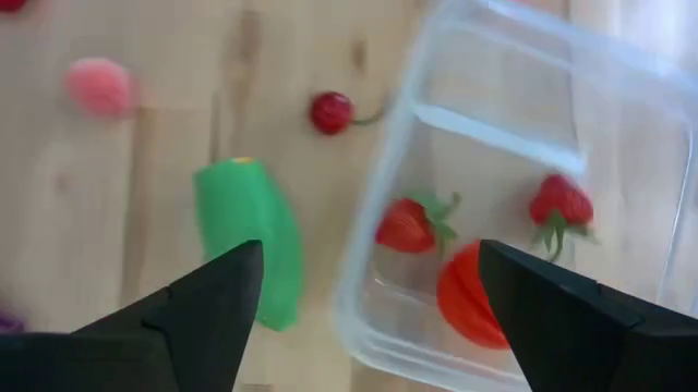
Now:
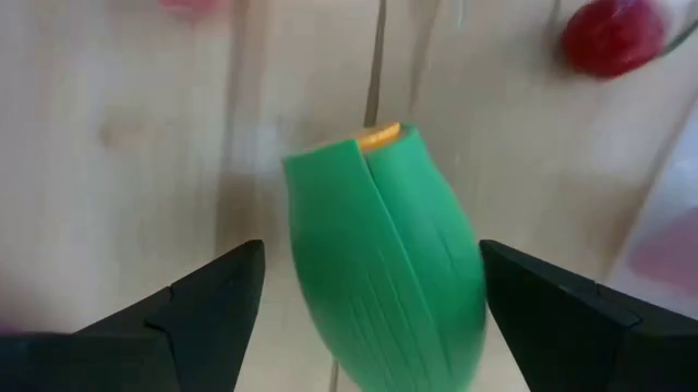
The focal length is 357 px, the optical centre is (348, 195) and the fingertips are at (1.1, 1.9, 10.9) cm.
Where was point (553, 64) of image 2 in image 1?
[307, 130]
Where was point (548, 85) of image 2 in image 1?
[306, 140]
